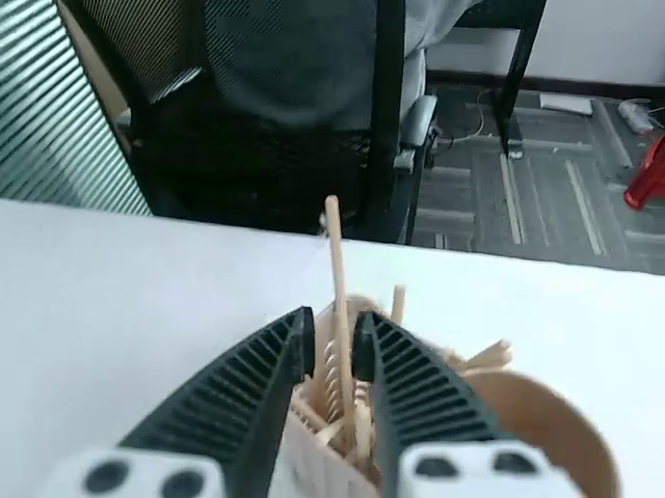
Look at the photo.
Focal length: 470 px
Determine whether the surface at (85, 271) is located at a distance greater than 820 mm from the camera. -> no
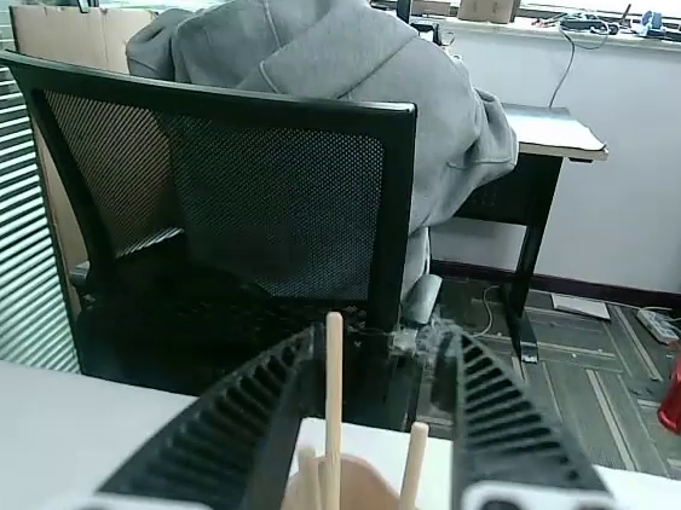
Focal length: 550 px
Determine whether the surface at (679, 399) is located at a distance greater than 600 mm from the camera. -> yes
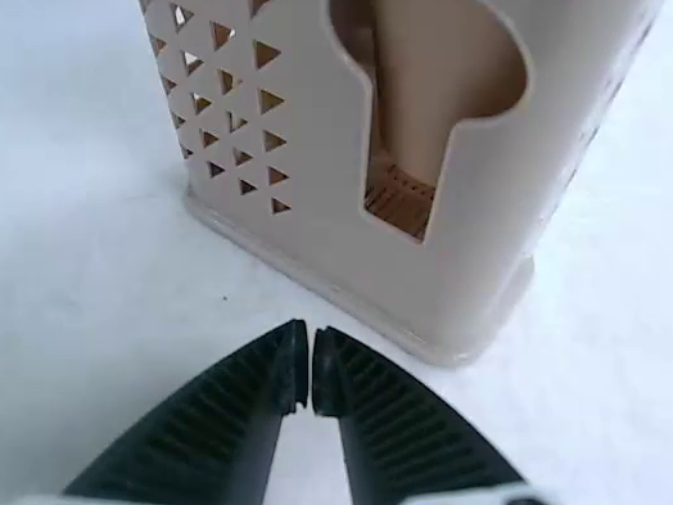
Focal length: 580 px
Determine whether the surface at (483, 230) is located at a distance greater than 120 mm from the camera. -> yes
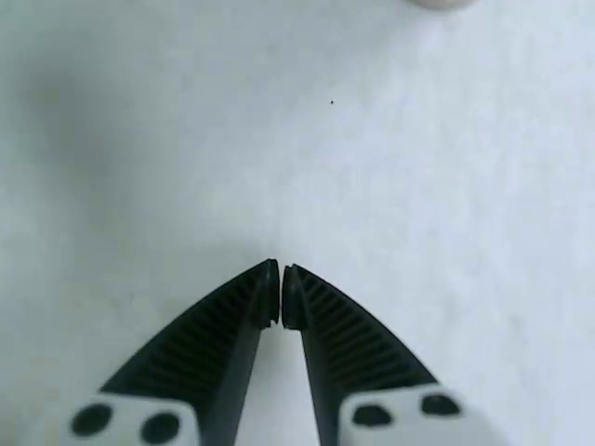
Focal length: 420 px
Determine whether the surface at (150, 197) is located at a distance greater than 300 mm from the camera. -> no
